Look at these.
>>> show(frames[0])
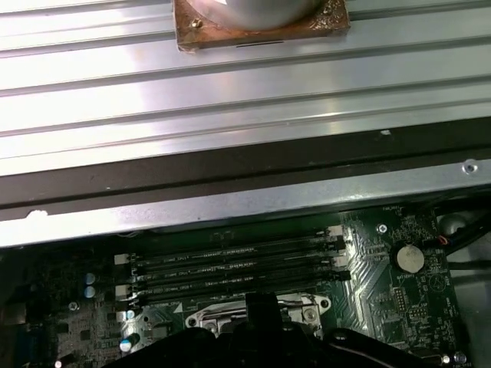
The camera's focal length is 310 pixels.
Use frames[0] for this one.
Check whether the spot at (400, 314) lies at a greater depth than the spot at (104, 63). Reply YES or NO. NO
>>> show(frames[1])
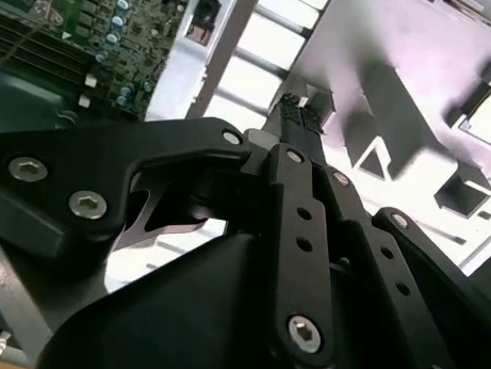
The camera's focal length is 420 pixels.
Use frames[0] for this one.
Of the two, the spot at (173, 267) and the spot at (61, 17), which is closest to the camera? The spot at (173, 267)
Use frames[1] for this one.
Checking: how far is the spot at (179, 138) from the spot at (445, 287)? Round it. 0.07 metres
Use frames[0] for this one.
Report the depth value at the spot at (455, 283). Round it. 0.23 metres
